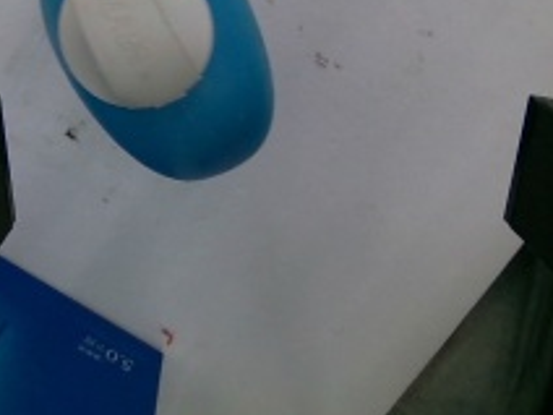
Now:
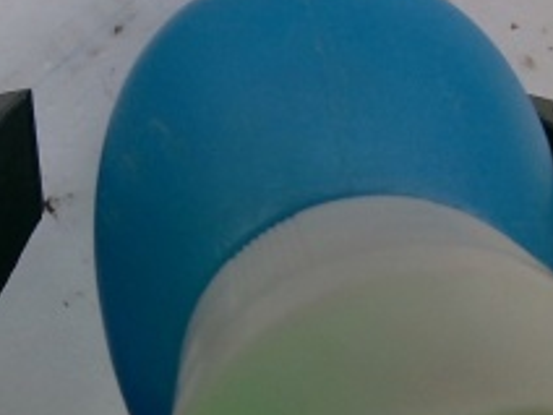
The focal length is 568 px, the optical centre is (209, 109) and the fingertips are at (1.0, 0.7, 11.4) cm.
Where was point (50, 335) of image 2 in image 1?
[102, 225]
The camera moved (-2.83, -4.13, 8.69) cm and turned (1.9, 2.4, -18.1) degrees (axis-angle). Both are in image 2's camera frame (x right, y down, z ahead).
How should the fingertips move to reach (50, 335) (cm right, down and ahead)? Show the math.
Match in image 1: (102, 225)
Lens distortion: small
Without the rotation = (102, 225) rotated by (-1.9, -2.4, 18.1) degrees = (42, 202)
Parallax in y = 202 - 335 = -133 px
Pixels from centre = 202 - 109 = 93 px
Depth = (focal length * move down - pixels from centre * move ahead) / parallax = (568 * (-4.13) - 93 * 8.69) / (-133) = (-2345.84 - 808.17) / (-133) = -3154.01 / (-133) = 23.7 cm
Right of the camera = (x - centre x) * depth / focal length = (50 - 209) * 23.7 / 568 = -6.6 cm
Down from the camera = (y - centre y) * depth / focal length = (335 - 109) * 23.7 / 568 = 9.4 cm
From the fingertips = (right, down, depth) - fingertips = (-6.6, 9.4, 23.7) - (1.0, 0.7, 11.4) = (-7.6, 8.7, 12.3) cm
Is that point where the fingertips would close? no
